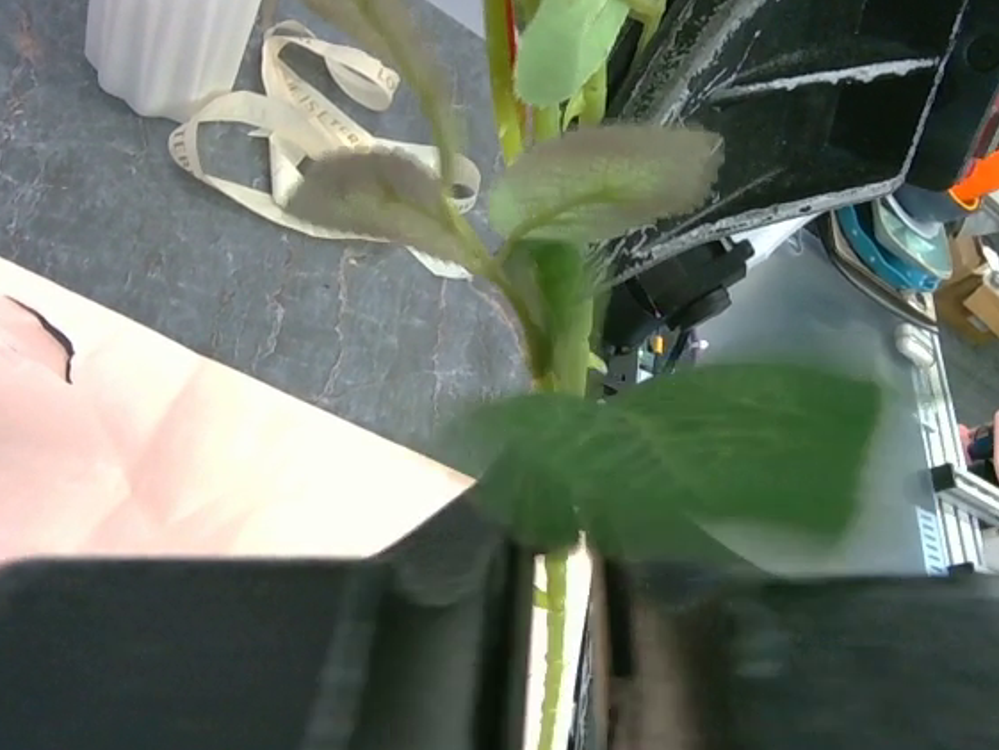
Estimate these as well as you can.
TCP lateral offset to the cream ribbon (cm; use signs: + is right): -18.0
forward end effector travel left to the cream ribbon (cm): 33.7
